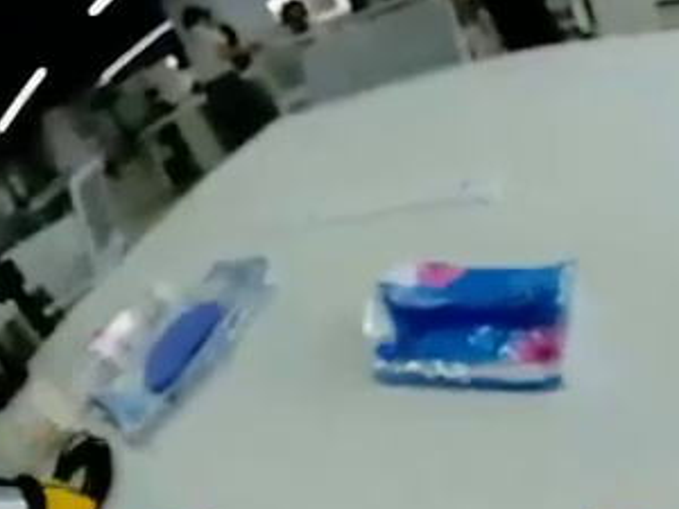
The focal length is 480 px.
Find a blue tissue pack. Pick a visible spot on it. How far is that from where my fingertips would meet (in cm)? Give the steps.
Where the fingertips would meet: at (429, 506), depth ≈ 12.8 cm
Blue tissue pack: at (449, 324), depth ≈ 31.4 cm
Forward = object depth - fingertip depth = 31.4 - 12.8 = 18.6 cm
Right of the fingertips ≈ 2.8 cm
Down from the fingertips ≈ -4.6 cm
Distance = √(forward² + right² + down²) = √(18.6² + 2.8² + (-4.6)²) = 19.4 cm
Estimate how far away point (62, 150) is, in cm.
385.9
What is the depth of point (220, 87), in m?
3.37
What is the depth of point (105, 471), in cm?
35.0
